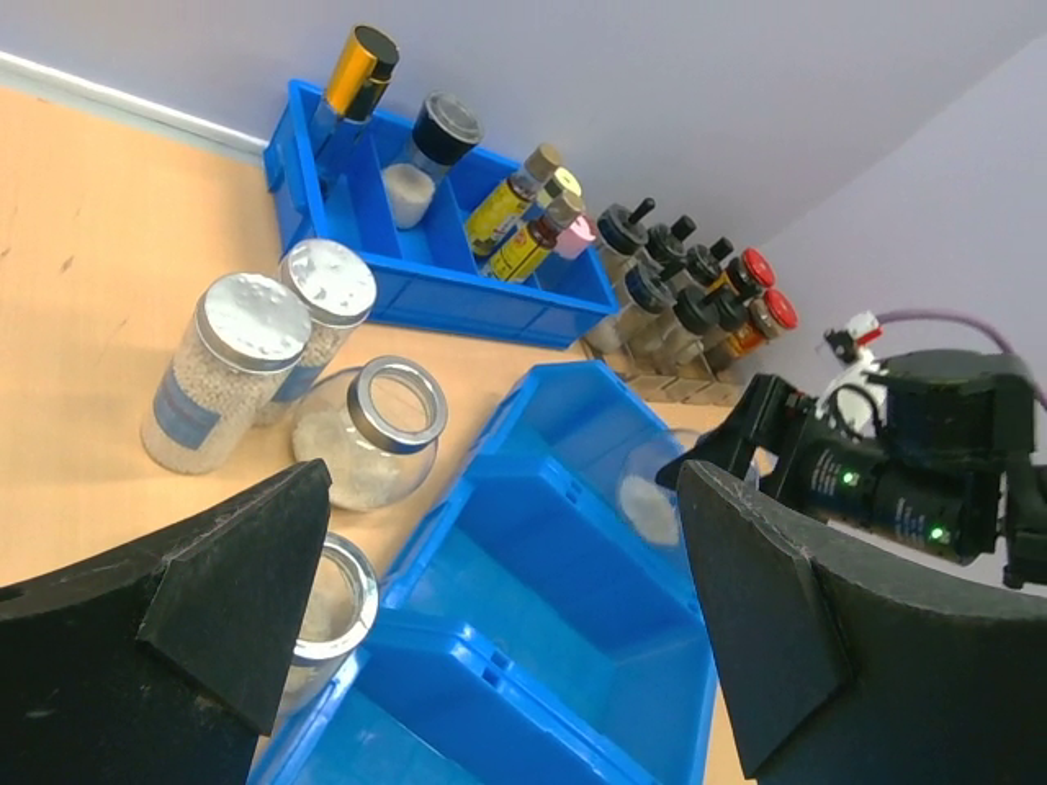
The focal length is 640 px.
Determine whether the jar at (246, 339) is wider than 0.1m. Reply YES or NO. NO
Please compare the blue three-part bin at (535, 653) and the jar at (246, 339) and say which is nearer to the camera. jar
